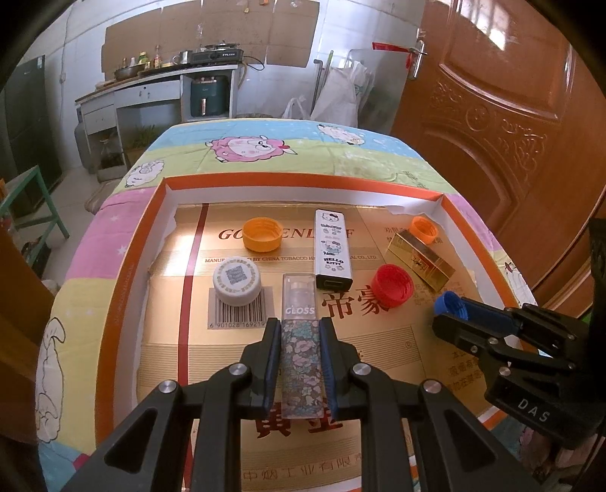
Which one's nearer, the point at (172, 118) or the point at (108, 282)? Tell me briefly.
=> The point at (108, 282) is closer.
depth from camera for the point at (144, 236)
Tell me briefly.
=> Around 5.5 inches.
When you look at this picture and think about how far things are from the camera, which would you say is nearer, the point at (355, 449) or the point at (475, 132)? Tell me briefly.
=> The point at (355, 449), I think.
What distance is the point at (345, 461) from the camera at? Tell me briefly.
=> Looks like 3.5 inches.
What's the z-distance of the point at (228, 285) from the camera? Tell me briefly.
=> Estimated at 5.2 inches.
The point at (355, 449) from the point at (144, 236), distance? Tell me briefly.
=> Close to 7.5 inches.
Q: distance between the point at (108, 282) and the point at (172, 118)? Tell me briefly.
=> Around 70.3 inches.
